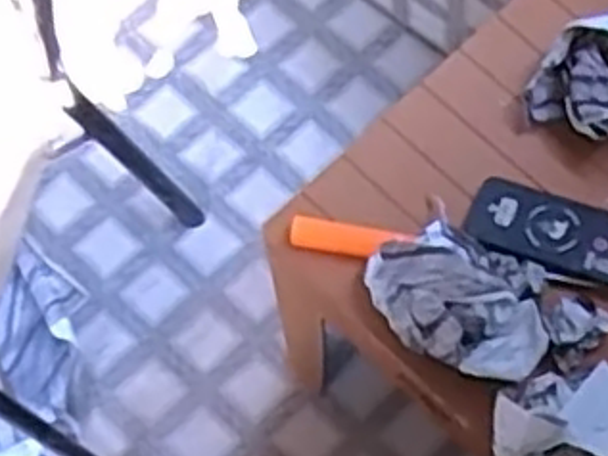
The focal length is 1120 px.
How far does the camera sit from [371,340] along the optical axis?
1099mm

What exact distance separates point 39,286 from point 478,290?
2.635ft

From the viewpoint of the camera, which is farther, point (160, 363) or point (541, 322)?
point (160, 363)

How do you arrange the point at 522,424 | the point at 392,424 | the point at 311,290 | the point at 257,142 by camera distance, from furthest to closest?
the point at 257,142
the point at 392,424
the point at 311,290
the point at 522,424

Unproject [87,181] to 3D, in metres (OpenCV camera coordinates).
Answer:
(-0.316, -0.067, 1.697)

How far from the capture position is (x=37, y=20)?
1150 millimetres

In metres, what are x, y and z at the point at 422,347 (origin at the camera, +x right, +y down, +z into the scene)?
(0.107, 0.109, 1.005)

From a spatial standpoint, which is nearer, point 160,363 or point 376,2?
point 160,363

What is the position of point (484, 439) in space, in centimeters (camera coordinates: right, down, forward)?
(16.6, 19.6, 101.3)

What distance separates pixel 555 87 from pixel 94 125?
1.808ft

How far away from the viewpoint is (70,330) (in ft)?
5.120

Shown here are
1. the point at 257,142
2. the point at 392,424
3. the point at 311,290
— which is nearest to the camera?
the point at 311,290

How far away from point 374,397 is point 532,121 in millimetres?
534

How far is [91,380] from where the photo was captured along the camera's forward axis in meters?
1.571

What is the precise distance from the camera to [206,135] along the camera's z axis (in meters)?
1.728

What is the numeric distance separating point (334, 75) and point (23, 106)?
2.036 ft

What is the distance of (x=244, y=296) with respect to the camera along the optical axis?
1.608 metres

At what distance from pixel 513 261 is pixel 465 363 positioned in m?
0.128

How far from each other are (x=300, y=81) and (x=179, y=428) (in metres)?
0.585

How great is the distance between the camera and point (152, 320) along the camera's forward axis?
5.330 feet

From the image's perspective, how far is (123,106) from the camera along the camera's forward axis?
1.801 meters

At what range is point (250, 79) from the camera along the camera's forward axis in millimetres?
1769
